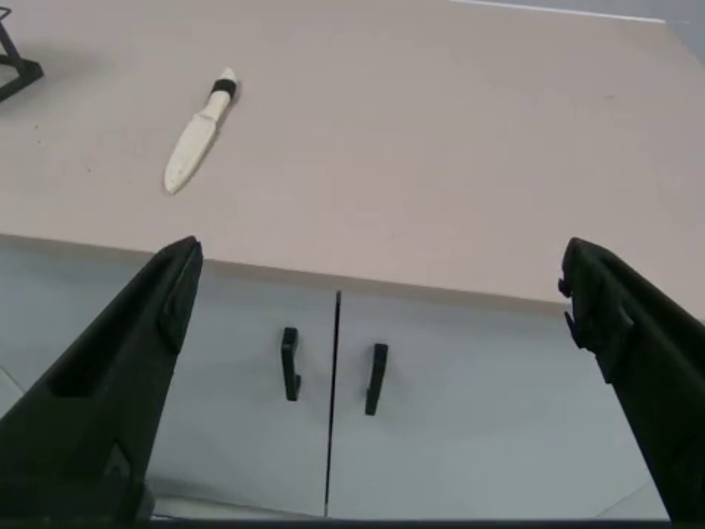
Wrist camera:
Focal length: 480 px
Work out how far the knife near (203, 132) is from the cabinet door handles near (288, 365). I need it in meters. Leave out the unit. 0.222
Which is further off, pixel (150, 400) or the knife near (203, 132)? knife near (203, 132)
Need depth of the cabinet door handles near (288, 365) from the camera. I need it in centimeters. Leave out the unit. 44.1
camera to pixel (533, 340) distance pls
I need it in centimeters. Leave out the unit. 39.3
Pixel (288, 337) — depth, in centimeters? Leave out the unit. 42.4
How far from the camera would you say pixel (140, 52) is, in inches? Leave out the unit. 20.4
